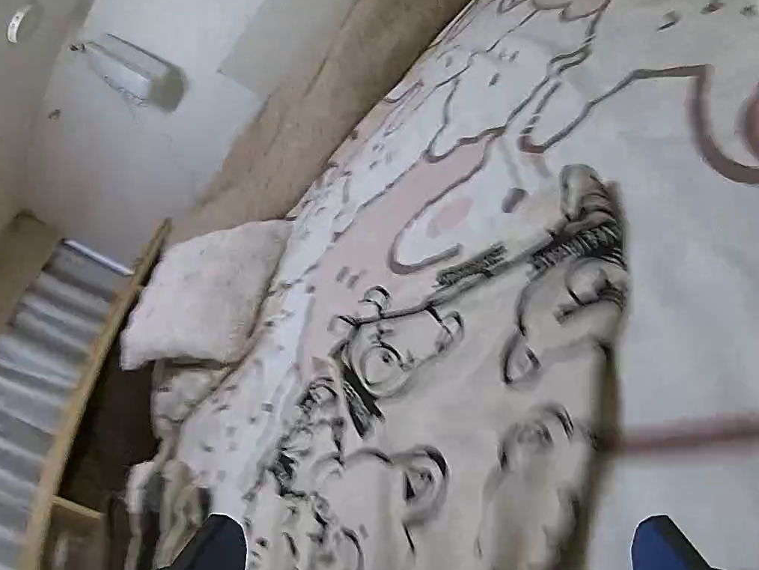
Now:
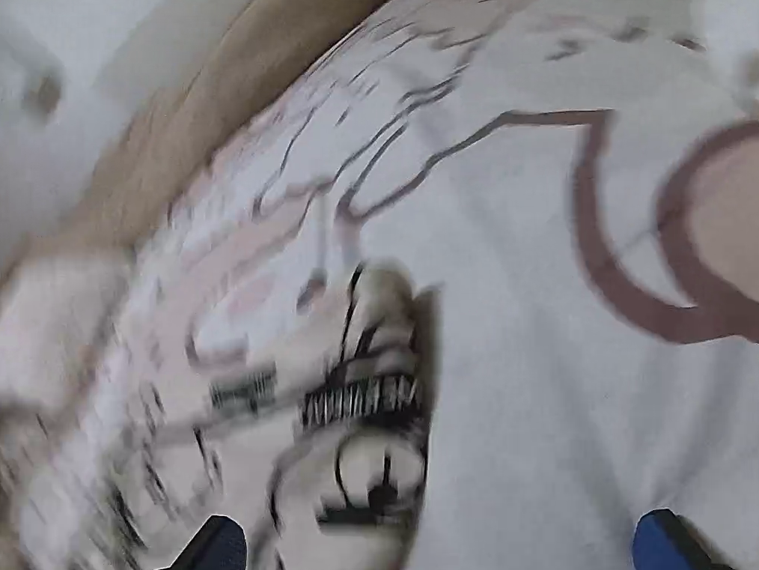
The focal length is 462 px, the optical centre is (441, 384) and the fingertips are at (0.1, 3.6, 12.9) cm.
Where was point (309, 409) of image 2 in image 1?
[538, 261]
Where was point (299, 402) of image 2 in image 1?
[527, 260]
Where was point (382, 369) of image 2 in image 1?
[597, 221]
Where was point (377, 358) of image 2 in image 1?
[590, 216]
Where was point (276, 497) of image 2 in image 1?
[523, 315]
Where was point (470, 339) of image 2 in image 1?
[643, 203]
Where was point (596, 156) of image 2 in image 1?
[702, 95]
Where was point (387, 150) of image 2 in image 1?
[550, 100]
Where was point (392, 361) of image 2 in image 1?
[602, 216]
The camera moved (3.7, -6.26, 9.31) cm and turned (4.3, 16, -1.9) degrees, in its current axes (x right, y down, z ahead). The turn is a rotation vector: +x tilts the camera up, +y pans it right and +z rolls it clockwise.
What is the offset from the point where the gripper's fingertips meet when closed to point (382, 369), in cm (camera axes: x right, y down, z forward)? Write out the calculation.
In image 1: (597, 221)
Lens distortion: too large to triangulate
Depth by eye ≈ 15.3 cm
Right of the camera = (x - centre x) · depth / focal length = (382 - 441) · 15.3 / 462 = -2.0 cm
Down from the camera = (y - centre y) · depth / focal length = (369 - 384) · 15.3 / 462 = -0.5 cm
From the fingertips = (right, down, depth) - fingertips = (-2.0, -0.5, 15.3) - (0.1, 3.6, 12.9) = (-2.1, -4.1, 2.4) cm
Between the fingers? no
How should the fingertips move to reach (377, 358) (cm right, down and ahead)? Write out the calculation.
In image 1: (590, 216)
Lens distortion: too large to triangulate
Depth by eye ≈ 15.5 cm
Right of the camera = (x - centre x) · depth / focal length = (377 - 441) · 15.5 / 462 = -2.1 cm
Down from the camera = (y - centre y) · depth / focal length = (358 - 384) · 15.5 / 462 = -0.9 cm
From the fingertips = (right, down, depth) - fingertips = (-2.1, -0.9, 15.5) - (0.1, 3.6, 12.9) = (-2.2, -4.5, 2.6) cm
Between the fingers? no
